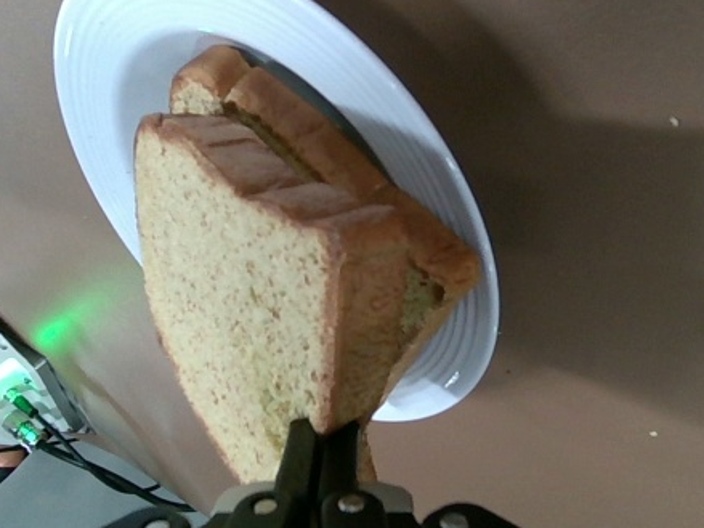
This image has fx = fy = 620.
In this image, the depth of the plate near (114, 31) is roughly 24 cm.
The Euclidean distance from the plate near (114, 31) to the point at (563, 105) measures 17 cm.
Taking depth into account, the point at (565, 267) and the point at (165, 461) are 66 cm apart.
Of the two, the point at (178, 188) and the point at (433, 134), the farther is the point at (178, 188).
